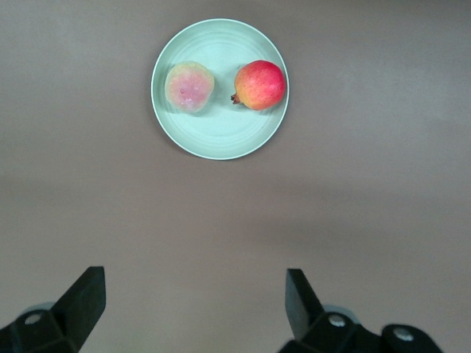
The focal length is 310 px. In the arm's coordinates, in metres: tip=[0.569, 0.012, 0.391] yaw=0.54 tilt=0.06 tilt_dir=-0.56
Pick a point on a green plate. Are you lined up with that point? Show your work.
Green plate: at (226, 130)
Going straight down, the gripper lands at: (204, 160)
Offset right in the picture ≈ 0.040 m
Offset up in the picture ≈ 0.051 m
Picture right, in the arm's axes = (cos(yaw), sin(yaw)) = (cos(0.54), sin(0.54)) = (0.858, 0.514)
Picture up, in the arm's axes = (-sin(yaw), cos(yaw)) = (-0.514, 0.858)
Move = offset right * picture right + offset up * picture up = 0.040 * (0.858, 0.514) + 0.051 * (-0.514, 0.858) = (0.008, 0.064) m
New position = tip + move = (0.569, 0.012) + (0.008, 0.064) = (0.577, 0.076) m
Length of the move = sqrt(0.008^2 + 0.064^2) = 0.064 m
Lined up (within 0.02 m)? 0.064 >= 0.02, so no
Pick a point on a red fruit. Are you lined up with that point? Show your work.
Red fruit: at (259, 82)
Going straight down, the gripper lands at: (204, 160)
Offset right in the picture ≈ 0.086 m
Offset up in the picture ≈ 0.127 m
Picture right, in the arm's axes = (cos(yaw), sin(yaw)) = (cos(0.54), sin(0.54)) = (0.858, 0.514)
Picture up, in the arm's axes = (-sin(yaw), cos(yaw)) = (-0.514, 0.858)
Move = offset right * picture right + offset up * picture up = 0.086 * (0.858, 0.514) + 0.127 * (-0.514, 0.858) = (0.009, 0.153) m
New position = tip + move = (0.569, 0.012) + (0.009, 0.153) = (0.578, 0.165) m
Length of the move = sqrt(0.009^2 + 0.153^2) = 0.153 m
Lined up (within 0.02 m)? 0.153 >= 0.02, so no
